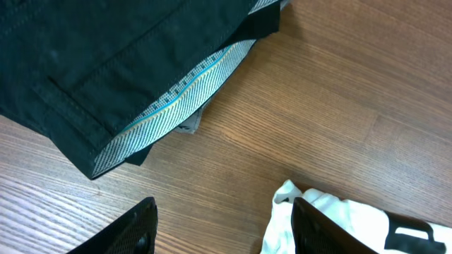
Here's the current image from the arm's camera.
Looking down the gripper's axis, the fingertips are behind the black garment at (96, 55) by 3 inches.
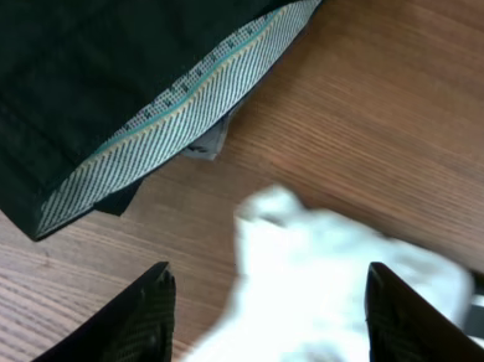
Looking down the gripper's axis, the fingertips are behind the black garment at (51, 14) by 3 inches.
